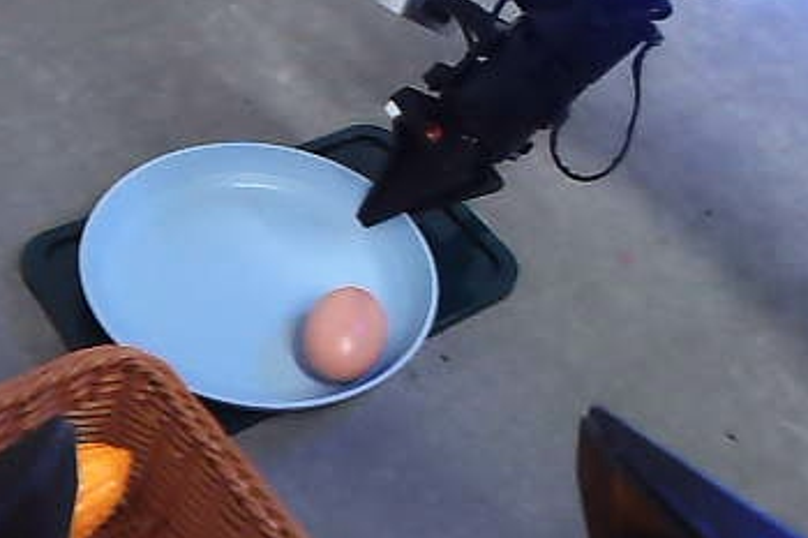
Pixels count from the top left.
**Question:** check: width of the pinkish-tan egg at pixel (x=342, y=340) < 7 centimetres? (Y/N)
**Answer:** Y

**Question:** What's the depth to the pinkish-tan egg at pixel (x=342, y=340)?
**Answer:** It's 560 millimetres away.

